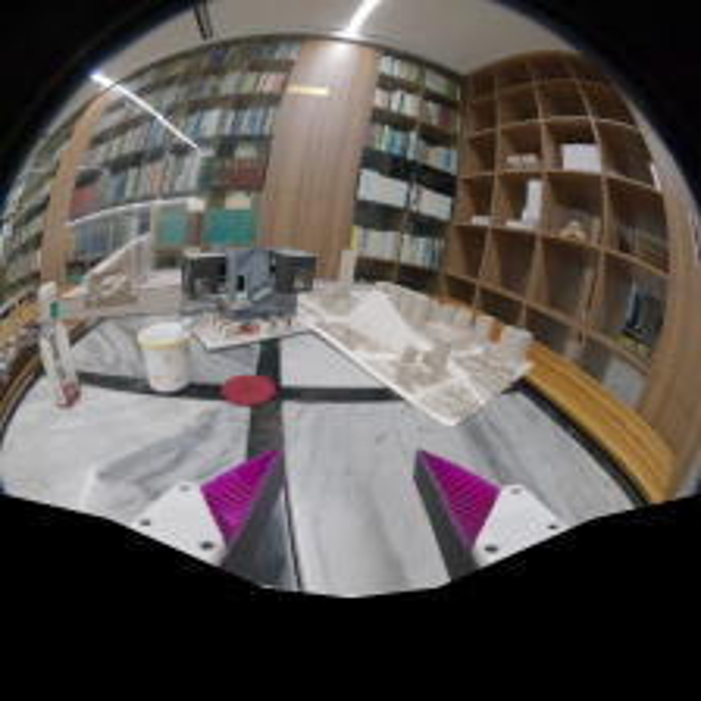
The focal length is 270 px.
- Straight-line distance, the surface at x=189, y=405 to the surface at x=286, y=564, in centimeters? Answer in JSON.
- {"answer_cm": 28.3}
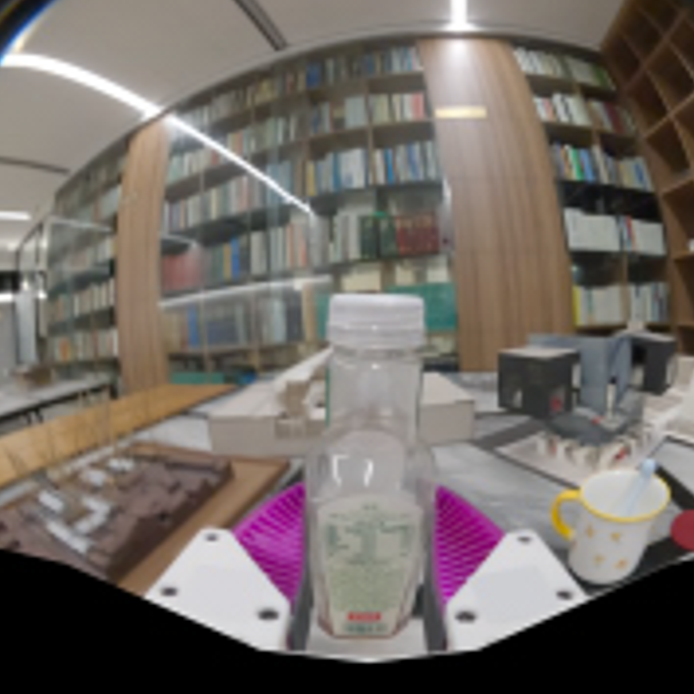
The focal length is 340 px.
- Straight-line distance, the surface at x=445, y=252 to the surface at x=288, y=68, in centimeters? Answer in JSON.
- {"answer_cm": 205.7}
